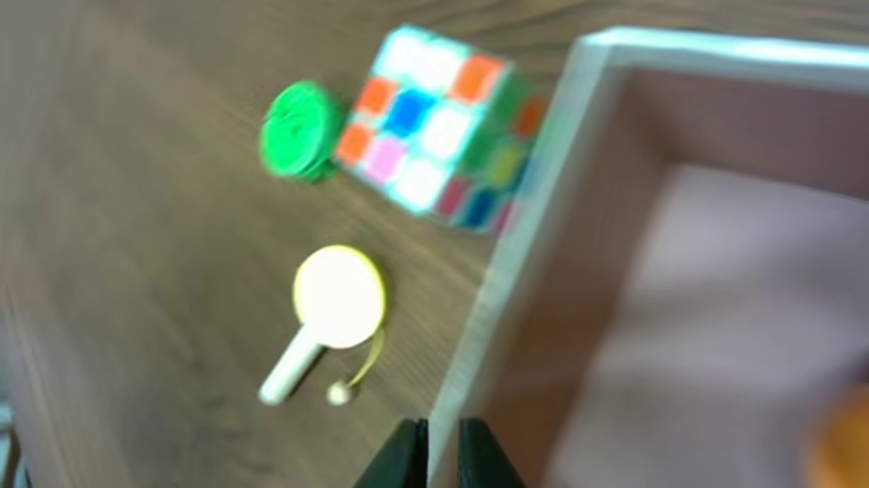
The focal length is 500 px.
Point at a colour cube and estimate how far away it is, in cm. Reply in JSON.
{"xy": [440, 132], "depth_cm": 17.2}
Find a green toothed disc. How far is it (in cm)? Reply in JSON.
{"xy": [303, 124], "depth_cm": 27.0}
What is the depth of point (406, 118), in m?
0.182
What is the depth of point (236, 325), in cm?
32.0
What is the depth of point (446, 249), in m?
0.233
